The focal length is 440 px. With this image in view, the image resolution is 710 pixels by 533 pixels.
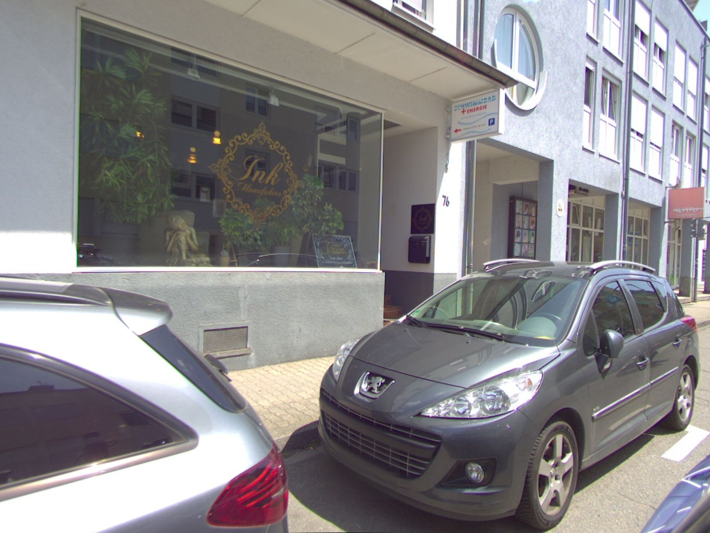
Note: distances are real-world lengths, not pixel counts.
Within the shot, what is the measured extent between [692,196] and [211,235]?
53.3 ft

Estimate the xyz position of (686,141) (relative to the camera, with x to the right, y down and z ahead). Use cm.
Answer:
(1242, -451, 1687)

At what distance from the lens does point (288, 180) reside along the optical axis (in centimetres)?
552

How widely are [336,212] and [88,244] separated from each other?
10.1 feet

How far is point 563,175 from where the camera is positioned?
1054 centimetres

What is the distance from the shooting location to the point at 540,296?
5236mm

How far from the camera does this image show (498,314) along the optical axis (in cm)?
462

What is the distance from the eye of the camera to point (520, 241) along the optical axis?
12389 mm

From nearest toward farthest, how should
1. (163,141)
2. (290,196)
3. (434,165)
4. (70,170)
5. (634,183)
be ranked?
(70,170) < (163,141) < (290,196) < (434,165) < (634,183)

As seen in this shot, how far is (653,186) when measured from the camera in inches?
575

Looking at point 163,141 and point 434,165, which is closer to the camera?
point 163,141

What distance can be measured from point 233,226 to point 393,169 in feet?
12.2

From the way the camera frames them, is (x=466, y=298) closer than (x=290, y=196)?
Yes

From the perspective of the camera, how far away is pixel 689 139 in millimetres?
17217

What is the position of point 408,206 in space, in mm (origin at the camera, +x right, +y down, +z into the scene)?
(958, -1018, 7844)

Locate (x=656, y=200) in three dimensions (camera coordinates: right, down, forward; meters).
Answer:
(9.93, -2.08, 14.79)

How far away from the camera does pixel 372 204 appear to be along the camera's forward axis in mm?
8435

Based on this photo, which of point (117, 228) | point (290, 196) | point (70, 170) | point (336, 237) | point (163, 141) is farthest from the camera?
point (336, 237)

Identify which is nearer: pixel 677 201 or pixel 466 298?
pixel 466 298

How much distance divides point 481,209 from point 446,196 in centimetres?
480

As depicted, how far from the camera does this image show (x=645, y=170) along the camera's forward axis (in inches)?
559

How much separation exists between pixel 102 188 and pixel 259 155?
1.75 m

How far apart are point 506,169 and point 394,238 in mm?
4885
